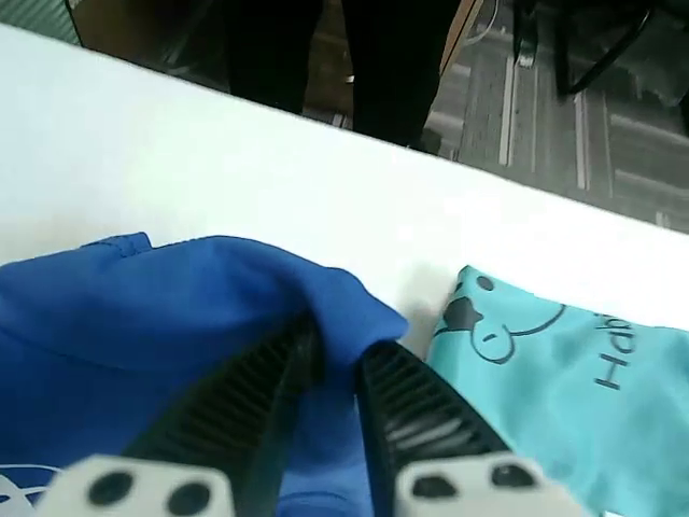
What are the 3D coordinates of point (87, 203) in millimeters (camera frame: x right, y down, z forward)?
(-166, -35, 302)

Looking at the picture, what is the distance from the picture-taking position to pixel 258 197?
32.5 centimetres

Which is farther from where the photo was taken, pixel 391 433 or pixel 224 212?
pixel 224 212

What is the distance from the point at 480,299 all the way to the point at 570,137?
1.404 metres

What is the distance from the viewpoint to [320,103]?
134.9 centimetres

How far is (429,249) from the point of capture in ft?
1.078

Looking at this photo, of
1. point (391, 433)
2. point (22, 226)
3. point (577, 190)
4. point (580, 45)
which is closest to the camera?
point (391, 433)

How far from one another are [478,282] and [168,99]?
0.821 ft

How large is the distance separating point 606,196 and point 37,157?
1416mm

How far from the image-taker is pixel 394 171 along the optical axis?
35.4 centimetres

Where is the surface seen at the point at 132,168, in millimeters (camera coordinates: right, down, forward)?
(-145, -59, 318)

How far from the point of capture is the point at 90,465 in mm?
75

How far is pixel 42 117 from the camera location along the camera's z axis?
0.320m

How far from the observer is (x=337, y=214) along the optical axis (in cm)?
32.9

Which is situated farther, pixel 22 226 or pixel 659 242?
pixel 659 242

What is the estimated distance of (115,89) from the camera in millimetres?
341

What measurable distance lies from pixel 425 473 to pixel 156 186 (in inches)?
11.35

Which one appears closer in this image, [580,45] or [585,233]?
[585,233]

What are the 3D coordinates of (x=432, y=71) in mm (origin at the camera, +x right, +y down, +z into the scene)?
(125, -304, 792)

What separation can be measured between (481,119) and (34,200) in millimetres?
1346

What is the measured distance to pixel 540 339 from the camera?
0.262 m

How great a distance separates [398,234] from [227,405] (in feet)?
0.804

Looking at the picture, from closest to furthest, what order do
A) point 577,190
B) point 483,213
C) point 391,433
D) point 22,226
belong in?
point 391,433
point 22,226
point 483,213
point 577,190
